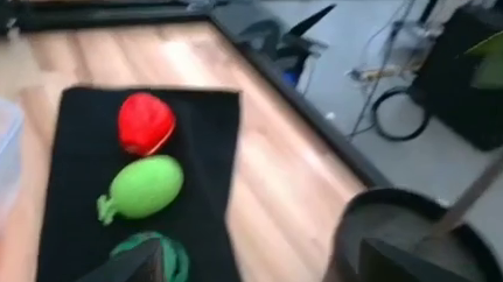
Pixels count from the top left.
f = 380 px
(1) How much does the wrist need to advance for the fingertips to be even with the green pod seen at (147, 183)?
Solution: 218 mm
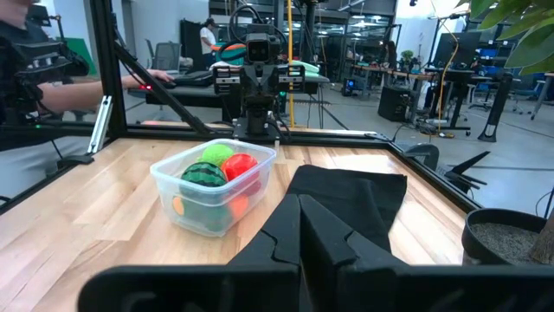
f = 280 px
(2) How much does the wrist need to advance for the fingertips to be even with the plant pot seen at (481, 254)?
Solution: 101 mm
